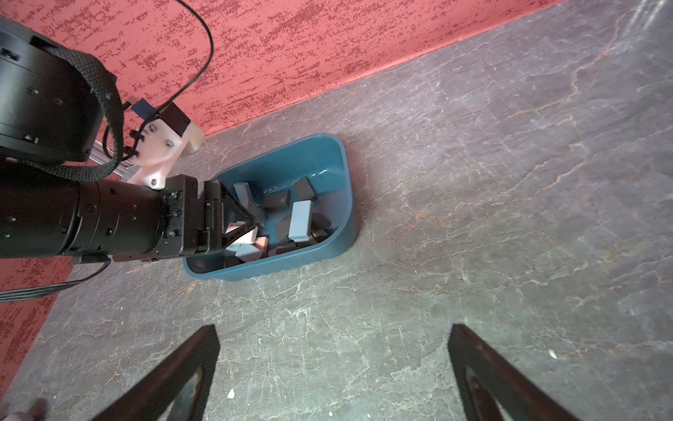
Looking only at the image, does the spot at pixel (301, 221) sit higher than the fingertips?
Yes.
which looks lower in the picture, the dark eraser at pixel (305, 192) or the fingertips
The fingertips.
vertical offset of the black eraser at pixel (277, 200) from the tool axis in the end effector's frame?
74 mm down.
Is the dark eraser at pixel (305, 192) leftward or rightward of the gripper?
Left.
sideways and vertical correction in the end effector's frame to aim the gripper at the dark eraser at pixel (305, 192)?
45 mm to the left; 57 mm down.
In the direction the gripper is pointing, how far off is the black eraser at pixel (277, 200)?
281 mm.
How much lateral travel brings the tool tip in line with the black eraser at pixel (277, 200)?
92 mm to the left.
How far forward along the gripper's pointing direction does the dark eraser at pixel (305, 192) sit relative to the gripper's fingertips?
274 mm.
